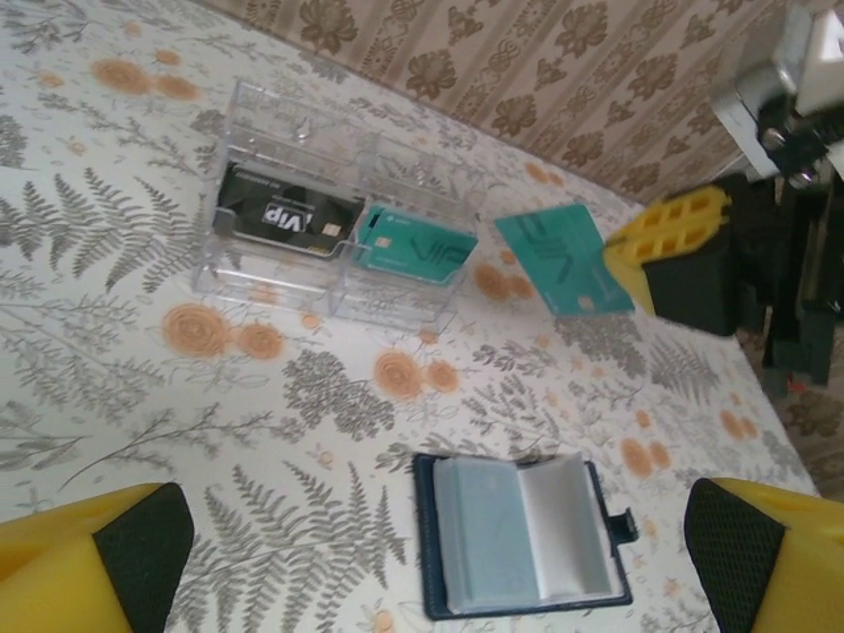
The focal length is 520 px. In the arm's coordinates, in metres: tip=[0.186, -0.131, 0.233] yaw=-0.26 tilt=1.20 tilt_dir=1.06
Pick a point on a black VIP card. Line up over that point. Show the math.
Black VIP card: at (285, 218)
Where the gripper would land: below the picture
Error right in the picture ~ -0.011 m
Error up in the picture ~ 0.240 m
Picture right, in the arm's axes = (cos(yaw), sin(yaw)) = (cos(-0.26), sin(-0.26)) = (0.966, -0.257)
Picture up, in the arm's axes = (-sin(yaw), cos(yaw)) = (0.257, 0.966)
Move = error right * picture right + error up * picture up = -0.011 * (0.966, -0.257) + 0.240 * (0.257, 0.966) = (0.051, 0.235) m
Target = tip + move = (0.186, -0.131) + (0.051, 0.235) = (0.237, 0.104) m
Distance to move = sqrt(0.051**2 + 0.235**2) = 0.240 m
Already lined up (within 0.02 m)? 0.240 >= 0.02, so no
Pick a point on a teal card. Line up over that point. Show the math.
Teal card: at (417, 248)
Where the gripper would land: below the picture
Error right in the picture ~ 0.090 m
Error up in the picture ~ 0.261 m
Picture right, in the arm's axes = (cos(yaw), sin(yaw)) = (cos(-0.26), sin(-0.26)) = (0.966, -0.257)
Picture up, in the arm's axes = (-sin(yaw), cos(yaw)) = (0.257, 0.966)
Move = error right * picture right + error up * picture up = 0.090 * (0.966, -0.257) + 0.261 * (0.257, 0.966) = (0.154, 0.229) m
Target = tip + move = (0.186, -0.131) + (0.154, 0.229) = (0.340, 0.098) m
Distance to move = sqrt(0.154**2 + 0.229**2) = 0.276 m
Already lined up (within 0.02 m)? 0.276 >= 0.02, so no
